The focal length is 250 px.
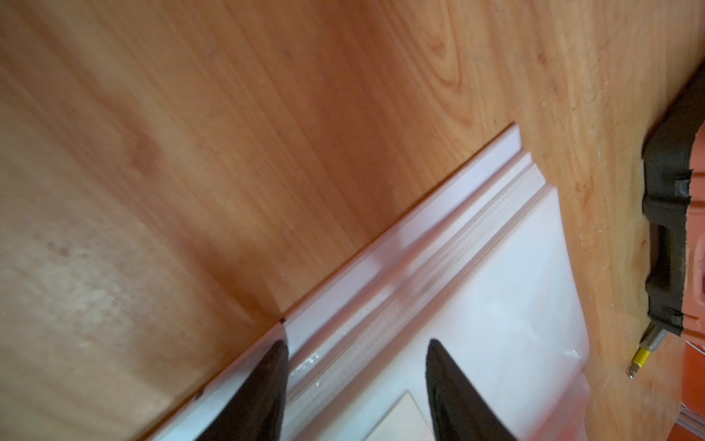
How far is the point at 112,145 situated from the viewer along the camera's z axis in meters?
0.066

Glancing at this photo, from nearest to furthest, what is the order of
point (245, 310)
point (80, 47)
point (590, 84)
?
point (80, 47) → point (245, 310) → point (590, 84)

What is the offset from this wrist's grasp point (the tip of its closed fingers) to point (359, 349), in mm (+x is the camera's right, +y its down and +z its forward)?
(2, 5, 13)

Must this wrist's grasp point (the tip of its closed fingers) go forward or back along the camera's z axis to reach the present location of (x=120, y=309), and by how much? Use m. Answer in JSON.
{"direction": "back", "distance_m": 0.023}

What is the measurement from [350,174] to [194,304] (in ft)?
0.226

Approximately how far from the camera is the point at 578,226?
195mm

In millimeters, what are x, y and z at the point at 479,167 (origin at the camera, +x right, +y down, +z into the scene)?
(65, -23, 129)

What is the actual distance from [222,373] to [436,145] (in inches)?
4.84

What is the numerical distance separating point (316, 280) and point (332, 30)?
8.6 centimetres

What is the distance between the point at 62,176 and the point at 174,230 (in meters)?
0.027

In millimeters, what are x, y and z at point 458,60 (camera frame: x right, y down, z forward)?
(48, -66, 113)

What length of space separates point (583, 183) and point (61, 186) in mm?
279

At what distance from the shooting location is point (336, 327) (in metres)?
0.104

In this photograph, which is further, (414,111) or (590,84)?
(590,84)

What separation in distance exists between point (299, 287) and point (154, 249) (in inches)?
1.89

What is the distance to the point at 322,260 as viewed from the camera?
0.099 meters

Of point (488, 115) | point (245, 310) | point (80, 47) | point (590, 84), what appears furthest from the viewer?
point (590, 84)

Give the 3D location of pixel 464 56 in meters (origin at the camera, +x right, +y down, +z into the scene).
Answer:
(0.051, -0.069, 0.114)

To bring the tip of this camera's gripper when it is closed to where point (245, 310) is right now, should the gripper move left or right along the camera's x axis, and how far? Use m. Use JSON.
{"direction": "left", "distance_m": 0.039}

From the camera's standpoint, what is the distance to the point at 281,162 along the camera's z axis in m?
0.086

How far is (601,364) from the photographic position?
0.914 ft

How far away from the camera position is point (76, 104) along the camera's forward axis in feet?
0.202

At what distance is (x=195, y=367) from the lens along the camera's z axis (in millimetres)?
85

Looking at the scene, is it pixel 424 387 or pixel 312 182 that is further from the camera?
pixel 424 387

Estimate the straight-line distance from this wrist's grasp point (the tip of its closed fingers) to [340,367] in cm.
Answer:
1.5

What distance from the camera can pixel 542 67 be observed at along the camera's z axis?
5.59 inches

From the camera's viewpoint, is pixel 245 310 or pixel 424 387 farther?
pixel 424 387
